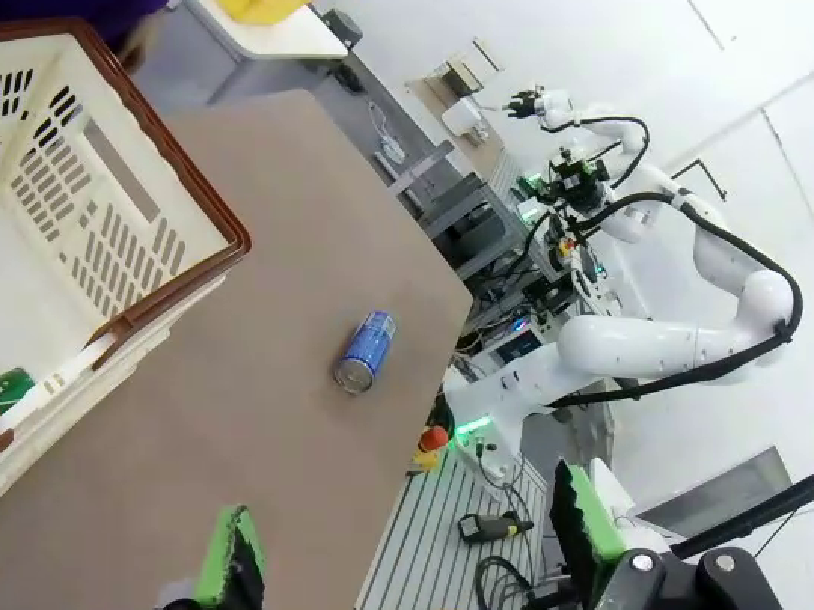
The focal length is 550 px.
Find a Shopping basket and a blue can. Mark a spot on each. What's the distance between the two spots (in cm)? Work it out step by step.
Shopping basket: at (184, 222), depth ≈ 36.7 cm
Blue can: at (365, 351), depth ≈ 70.0 cm
Difference across the image ≈ 13.8 cm
Depth difference = 70.0 − 36.7 = 33.3 cm
Total distance = √(difference across the image² + depth difference²) = √(13.8² + 33.3²) = 36.0 cm
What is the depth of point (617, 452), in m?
3.789
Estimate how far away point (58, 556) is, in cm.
32.9
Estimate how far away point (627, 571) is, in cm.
9.9
